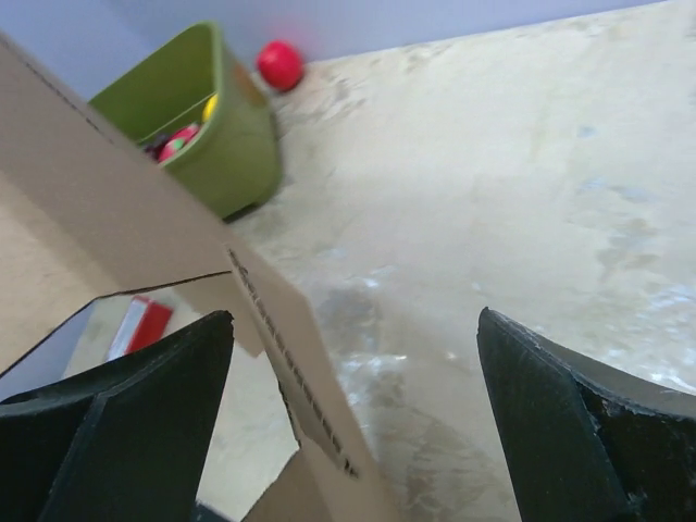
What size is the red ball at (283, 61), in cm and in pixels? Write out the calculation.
True span ≈ 7.1 cm
Edge pixels: (265, 80), (295, 50)
Span in pixels = √((295 − 265)² + (80 − 50)²) = 42 px
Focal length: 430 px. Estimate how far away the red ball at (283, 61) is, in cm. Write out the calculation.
Depth = focal length × true span ÷ span in pixels = 430 × 7.1 ÷ 42 = 72.7 cm
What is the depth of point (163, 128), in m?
0.785
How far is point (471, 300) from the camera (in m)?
0.461
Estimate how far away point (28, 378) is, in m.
0.724
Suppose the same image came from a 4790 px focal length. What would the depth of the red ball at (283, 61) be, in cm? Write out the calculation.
Depth = focal length × true span ÷ span in pixels = 4790 × 7.1 ÷ 42 = 809.7 cm
